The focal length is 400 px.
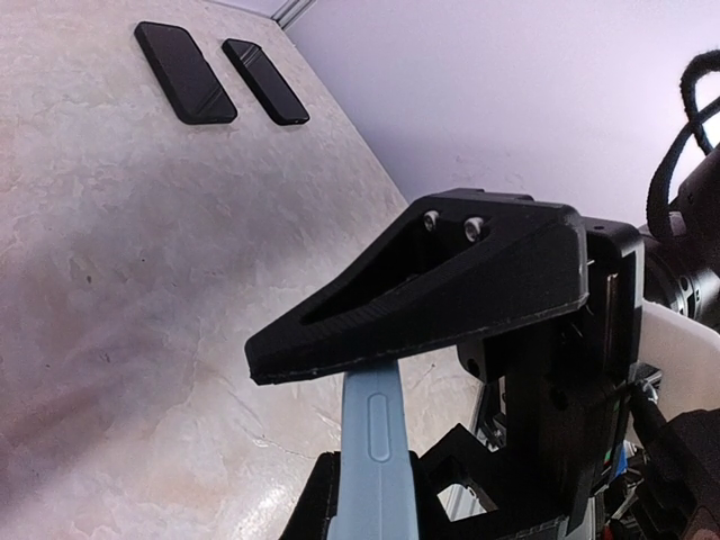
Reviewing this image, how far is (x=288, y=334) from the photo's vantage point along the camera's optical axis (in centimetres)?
9.1

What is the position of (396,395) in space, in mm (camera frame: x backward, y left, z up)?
(-83, -8, -27)

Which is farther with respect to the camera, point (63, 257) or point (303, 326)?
point (63, 257)

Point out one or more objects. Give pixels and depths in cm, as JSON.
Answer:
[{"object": "pale blue plastic phone case", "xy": [379, 451], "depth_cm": 7.1}]

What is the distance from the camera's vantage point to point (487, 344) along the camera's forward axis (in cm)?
12.9

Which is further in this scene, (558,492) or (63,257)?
(63,257)

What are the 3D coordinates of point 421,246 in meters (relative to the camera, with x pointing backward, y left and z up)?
(-0.117, -0.018, 0.007)

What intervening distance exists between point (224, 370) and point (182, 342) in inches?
1.35

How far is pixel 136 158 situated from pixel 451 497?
0.431 metres

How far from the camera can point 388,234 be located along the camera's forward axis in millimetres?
114

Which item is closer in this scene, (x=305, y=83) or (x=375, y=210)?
(x=375, y=210)

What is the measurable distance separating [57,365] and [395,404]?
0.616 ft

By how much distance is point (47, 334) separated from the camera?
0.165 meters

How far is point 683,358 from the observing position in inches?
3.21

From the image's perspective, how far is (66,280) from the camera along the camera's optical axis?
0.187m

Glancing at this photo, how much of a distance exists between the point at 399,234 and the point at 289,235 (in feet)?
0.901

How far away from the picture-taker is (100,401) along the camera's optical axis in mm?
174

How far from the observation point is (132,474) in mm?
167
